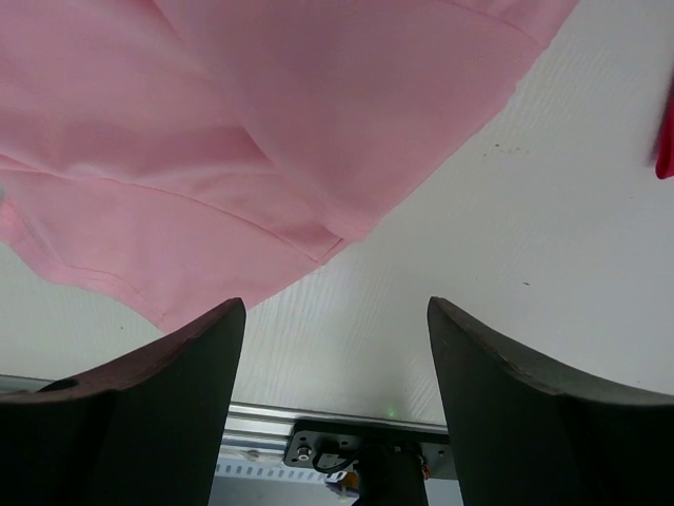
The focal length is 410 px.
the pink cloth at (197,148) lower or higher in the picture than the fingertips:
higher
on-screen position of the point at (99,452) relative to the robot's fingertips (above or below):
below
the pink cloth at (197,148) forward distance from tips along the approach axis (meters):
0.103
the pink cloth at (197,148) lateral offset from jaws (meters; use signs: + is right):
-0.074
